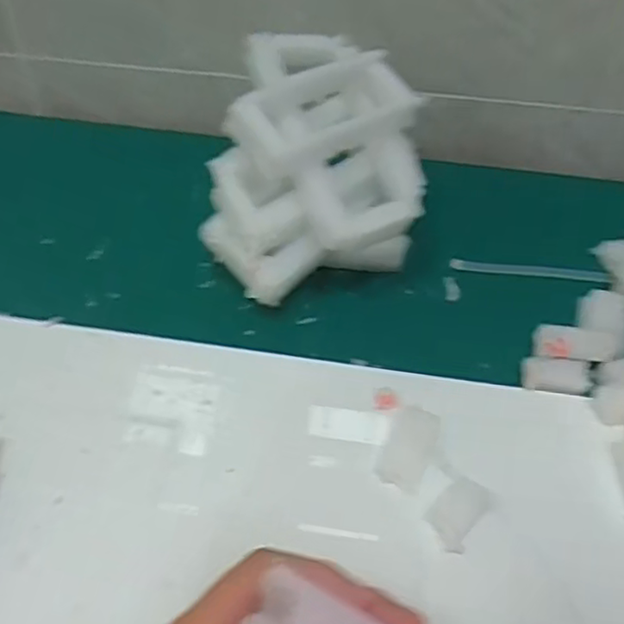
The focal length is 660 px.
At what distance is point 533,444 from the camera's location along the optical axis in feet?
1.508

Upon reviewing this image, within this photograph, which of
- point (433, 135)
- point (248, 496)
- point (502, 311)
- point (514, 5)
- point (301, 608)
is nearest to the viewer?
point (301, 608)

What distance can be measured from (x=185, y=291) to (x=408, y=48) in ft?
1.030

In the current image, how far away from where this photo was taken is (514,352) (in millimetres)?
506

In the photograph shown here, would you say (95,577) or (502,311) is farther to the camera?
(502,311)

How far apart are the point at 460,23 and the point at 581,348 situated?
0.318 metres

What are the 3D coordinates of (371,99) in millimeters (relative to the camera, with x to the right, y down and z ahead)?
(46, -165, 514)

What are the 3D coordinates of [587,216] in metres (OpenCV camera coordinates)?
(0.294, -0.102, 0.708)

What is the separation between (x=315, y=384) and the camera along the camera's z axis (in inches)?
18.85

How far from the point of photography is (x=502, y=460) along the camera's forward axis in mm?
450

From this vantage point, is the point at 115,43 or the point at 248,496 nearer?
the point at 248,496

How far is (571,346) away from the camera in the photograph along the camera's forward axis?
49.3cm

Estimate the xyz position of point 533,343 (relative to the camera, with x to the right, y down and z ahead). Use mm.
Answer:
(168, 24, 505)

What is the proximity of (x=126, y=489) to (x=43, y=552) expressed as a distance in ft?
0.191

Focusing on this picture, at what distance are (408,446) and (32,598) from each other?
9.69 inches

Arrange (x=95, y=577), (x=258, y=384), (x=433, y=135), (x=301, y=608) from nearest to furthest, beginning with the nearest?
(x=301, y=608) → (x=95, y=577) → (x=258, y=384) → (x=433, y=135)

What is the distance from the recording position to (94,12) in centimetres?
63.9

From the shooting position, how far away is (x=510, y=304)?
0.541 m

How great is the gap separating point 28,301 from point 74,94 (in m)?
0.250

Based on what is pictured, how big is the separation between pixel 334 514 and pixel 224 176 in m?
0.259

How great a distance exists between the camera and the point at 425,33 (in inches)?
24.38

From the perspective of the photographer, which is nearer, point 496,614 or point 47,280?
point 496,614

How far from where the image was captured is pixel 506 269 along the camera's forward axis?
0.579 meters
